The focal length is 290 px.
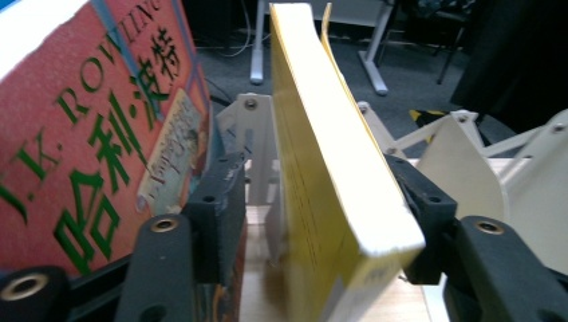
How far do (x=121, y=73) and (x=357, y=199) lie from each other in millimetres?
86

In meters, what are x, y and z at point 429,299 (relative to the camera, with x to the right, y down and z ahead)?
(0.139, 0.133, 0.276)

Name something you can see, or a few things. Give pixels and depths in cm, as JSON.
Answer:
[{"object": "yellow book", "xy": [335, 181], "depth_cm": 6.5}]

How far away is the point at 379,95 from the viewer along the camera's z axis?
1701 millimetres

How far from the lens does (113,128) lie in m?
0.090

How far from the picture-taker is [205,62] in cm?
170.1

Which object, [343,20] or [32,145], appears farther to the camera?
[343,20]

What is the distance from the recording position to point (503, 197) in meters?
0.175

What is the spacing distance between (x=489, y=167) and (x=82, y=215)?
0.709ft

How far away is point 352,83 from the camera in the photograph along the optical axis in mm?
1758

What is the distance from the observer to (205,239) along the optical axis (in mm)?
74

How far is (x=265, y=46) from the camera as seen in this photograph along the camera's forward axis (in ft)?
6.340

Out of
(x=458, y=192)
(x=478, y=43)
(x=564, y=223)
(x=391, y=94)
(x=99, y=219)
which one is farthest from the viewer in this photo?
(x=391, y=94)

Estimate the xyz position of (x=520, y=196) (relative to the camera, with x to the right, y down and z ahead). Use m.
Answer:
(0.231, 0.035, 0.281)

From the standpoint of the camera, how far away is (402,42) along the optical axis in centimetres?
225.5

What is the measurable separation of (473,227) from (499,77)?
1.549 meters

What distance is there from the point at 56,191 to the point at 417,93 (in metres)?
1.971

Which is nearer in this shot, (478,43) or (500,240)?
(500,240)
